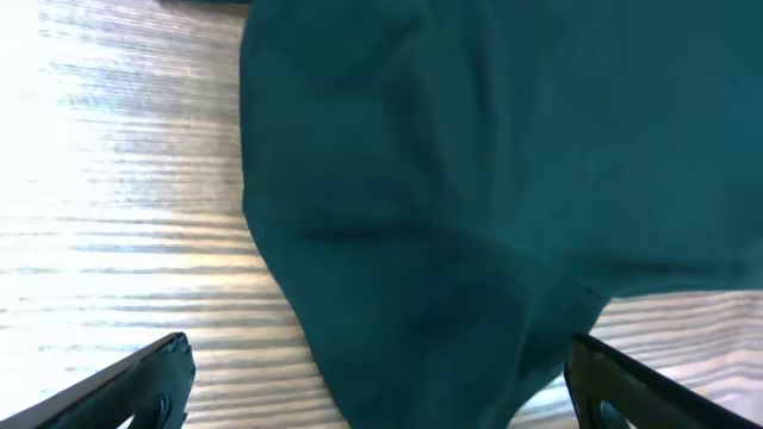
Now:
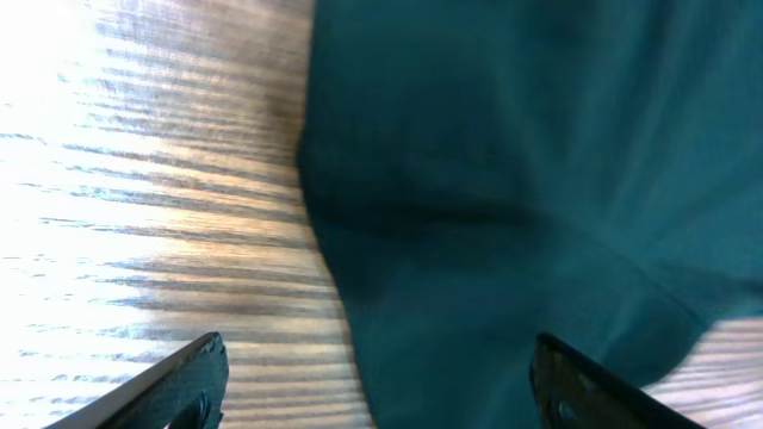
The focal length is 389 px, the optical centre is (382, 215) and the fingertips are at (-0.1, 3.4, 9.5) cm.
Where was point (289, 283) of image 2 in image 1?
[253, 299]
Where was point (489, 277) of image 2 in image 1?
[411, 282]
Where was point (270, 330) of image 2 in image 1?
[244, 338]
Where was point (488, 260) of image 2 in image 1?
[406, 268]
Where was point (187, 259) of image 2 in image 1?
[176, 288]
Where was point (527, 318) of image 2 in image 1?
[452, 311]
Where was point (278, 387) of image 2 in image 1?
[257, 387]
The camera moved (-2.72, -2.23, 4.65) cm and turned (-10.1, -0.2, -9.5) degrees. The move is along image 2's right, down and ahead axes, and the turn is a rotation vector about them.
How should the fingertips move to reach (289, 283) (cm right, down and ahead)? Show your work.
In image 1: (253, 299)
Lens distortion: small
Without the rotation = (253, 299) rotated by (10.1, 0.2, 9.5) degrees = (250, 208)
Disparity in y = 208 - 283 = -75 px
Pixels from centre = 208 - 215 = -7 px
Depth = (focal length · move down - pixels from centre · move ahead) / disparity = (389 · (-2.23) - (-7) · 4.65) / (-75) = (-867.47 - (-32.55)) / (-75) = -834.92 / (-75) = 11.1 cm
Right of the camera = (x - centre x) · depth / focal length = (289 - 382) · 11.1 / 389 = -2.7 cm
Down from the camera = (y - centre y) · depth / focal length = (283 - 215) · 11.1 / 389 = 1.9 cm
From the fingertips = (right, down, depth) - fingertips = (-2.7, 1.9, 11.1) - (-0.1, 3.4, 9.5) = (-2.6, -1.5, 1.6) cm
Between the fingers? no
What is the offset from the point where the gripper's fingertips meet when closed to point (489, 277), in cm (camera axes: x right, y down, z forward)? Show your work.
In image 1: (411, 282)
Lens distortion: small
Without the rotation = (411, 282) rotated by (10.1, 0.2, 9.5) degrees = (406, 217)
Disparity in x = 406 - 489 = -83 px
Pixels from centre = 406 - 382 = 24 px
Depth = (focal length · move right - pixels from centre · move ahead) / disparity = (389 · (-2.72) - 24 · 4.65) / (-83) = (-1058.08 - 111.6) / (-83) = -1169.68 / (-83) = 14.1 cm
Right of the camera = (x - centre x) · depth / focal length = (489 - 382) · 14.1 / 389 = 3.9 cm
Down from the camera = (y - centre y) · depth / focal length = (277 - 215) · 14.1 / 389 = 2.2 cm
From the fingertips = (right, down, depth) - fingertips = (3.9, 2.2, 14.1) - (-0.1, 3.4, 9.5) = (4.0, -1.2, 4.6) cm
Between the fingers? no
